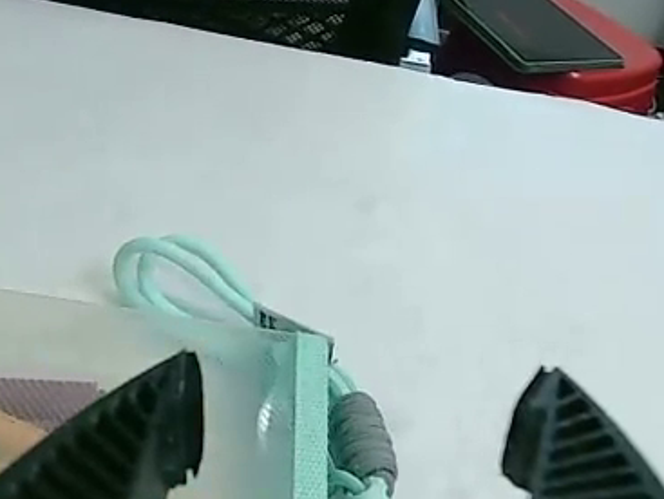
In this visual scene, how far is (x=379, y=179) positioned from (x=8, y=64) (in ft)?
0.66

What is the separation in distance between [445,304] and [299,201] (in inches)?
3.31

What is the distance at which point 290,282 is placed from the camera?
33.1 cm

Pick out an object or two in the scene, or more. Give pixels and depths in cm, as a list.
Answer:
- dark pen (56, 396): 25.1 cm

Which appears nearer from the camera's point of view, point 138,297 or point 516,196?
point 138,297

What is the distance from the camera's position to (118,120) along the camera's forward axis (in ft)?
1.31

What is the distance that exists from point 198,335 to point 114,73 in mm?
206

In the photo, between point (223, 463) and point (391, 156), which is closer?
point (223, 463)

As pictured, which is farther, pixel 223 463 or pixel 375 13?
pixel 375 13

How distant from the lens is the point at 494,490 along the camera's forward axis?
275mm

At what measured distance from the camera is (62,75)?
422 mm

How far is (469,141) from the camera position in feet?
1.48

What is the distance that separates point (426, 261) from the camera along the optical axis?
363 mm

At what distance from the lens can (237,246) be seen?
13.47 inches

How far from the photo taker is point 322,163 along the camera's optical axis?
40.7 cm

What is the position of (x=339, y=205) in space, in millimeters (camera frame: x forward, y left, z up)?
(383, -3, 21)

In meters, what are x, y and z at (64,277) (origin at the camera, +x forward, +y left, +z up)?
(0.305, 0.102, -0.011)

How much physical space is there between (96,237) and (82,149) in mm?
67
